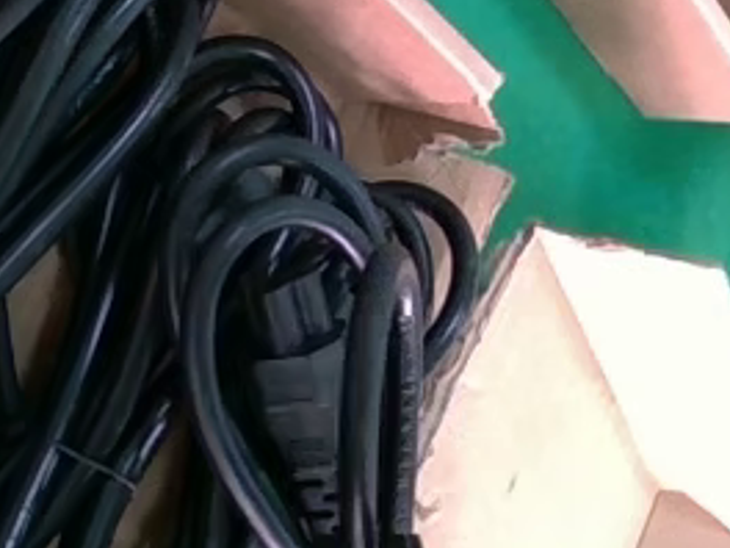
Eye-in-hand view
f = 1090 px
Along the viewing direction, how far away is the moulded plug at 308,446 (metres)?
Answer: 0.222 metres.
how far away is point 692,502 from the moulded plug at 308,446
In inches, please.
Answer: 9.6 inches.
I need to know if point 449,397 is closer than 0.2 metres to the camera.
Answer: No.
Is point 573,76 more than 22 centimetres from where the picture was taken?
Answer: Yes.
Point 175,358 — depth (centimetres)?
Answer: 21.1 centimetres.
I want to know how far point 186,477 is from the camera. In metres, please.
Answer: 0.236 metres.
